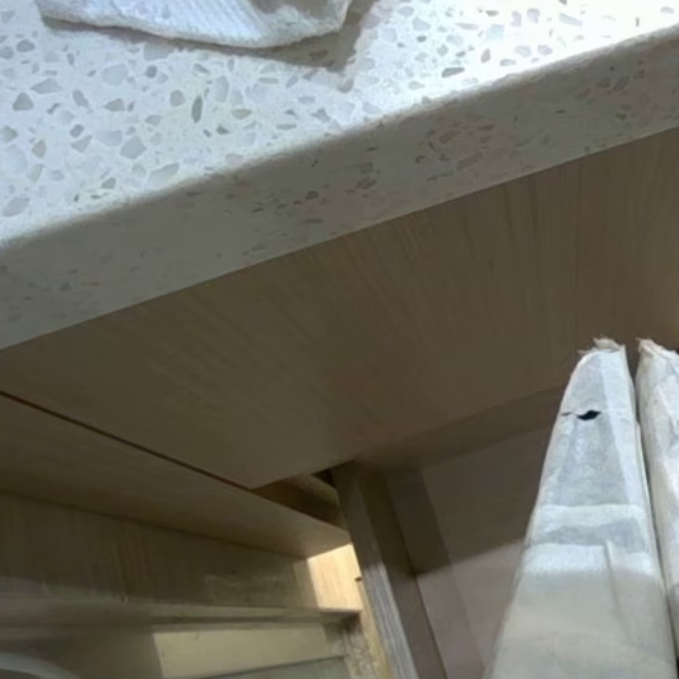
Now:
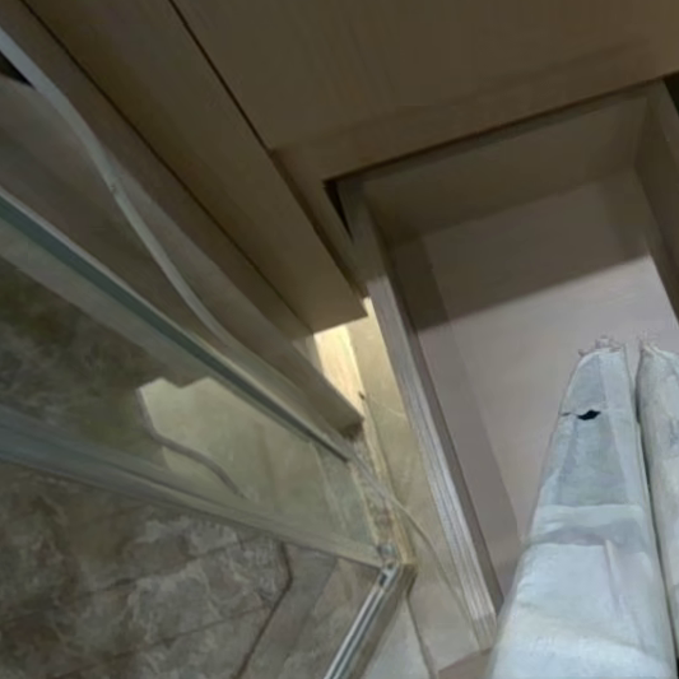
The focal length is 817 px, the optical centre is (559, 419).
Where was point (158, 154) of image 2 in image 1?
[126, 519]
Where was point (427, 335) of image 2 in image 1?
[426, 579]
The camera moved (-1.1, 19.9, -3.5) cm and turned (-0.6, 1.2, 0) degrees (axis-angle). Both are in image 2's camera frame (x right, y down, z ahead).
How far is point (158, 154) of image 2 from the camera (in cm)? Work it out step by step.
Match in image 1: (126, 519)
Lens distortion: small
With the camera's turn undone = (126, 519) rotated by (0.6, -1.2, 0) degrees = (104, 511)
Shift in y = 511 - 154 = 357 px
Pixels from centre = 511 - 419 = 92 px
Depth = (focal length * move down - pixels from centre * move ahead) / shift = (817 * 19.9 - 92 * (-3.5)) / 357 = (16258.3 - (-322)) / 357 = 16580.3 / 357 = 46.4 cm
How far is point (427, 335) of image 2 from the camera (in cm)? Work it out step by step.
Match in image 1: (426, 579)
Lens distortion: small
With the camera's turn undone = (426, 579) rotated by (0.6, -1.2, 0) degrees = (409, 571)
Shift in y = 571 - 335 = 236 px
Pixels from centre = 571 - 419 = 152 px
Depth = (focal length * move down - pixels from centre * move ahead) / shift = (817 * 19.9 - 152 * (-3.5)) / 236 = (16258.3 - (-532)) / 236 = 16790.3 / 236 = 71.1 cm
